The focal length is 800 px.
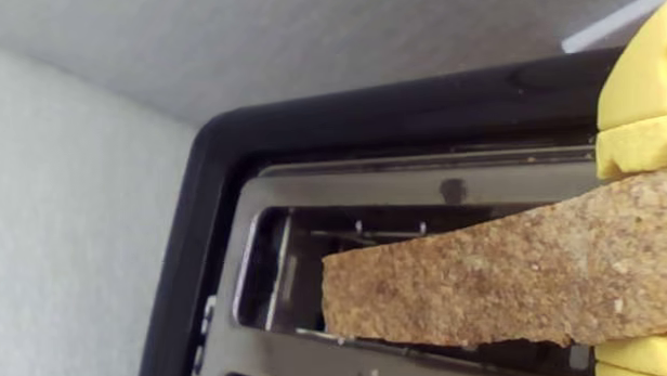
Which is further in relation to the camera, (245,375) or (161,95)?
(161,95)

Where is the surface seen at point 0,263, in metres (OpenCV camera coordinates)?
(-0.181, 0.040, 0.417)

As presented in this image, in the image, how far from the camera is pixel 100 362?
17.29 inches

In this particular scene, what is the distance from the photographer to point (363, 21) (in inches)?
19.42

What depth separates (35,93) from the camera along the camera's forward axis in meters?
0.476

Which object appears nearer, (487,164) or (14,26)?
(487,164)

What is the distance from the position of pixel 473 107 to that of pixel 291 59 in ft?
0.756

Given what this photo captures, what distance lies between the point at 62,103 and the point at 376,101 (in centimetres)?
24.2

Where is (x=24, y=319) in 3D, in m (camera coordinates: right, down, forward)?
(-0.167, 0.071, 0.415)

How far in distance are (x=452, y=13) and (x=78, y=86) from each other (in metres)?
0.229

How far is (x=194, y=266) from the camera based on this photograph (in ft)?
1.213

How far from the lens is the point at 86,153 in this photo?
1.604 feet

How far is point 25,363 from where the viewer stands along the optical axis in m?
0.406

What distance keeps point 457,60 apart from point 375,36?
0.199 feet

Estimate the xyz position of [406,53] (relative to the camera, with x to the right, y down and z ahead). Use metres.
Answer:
(0.044, -0.082, 0.527)

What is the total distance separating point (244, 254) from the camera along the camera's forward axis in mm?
354

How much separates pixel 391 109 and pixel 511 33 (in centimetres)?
21.8

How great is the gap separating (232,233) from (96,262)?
13.6 cm

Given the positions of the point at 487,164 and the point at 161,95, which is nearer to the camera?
the point at 487,164

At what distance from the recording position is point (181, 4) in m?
0.460

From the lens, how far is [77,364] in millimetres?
429
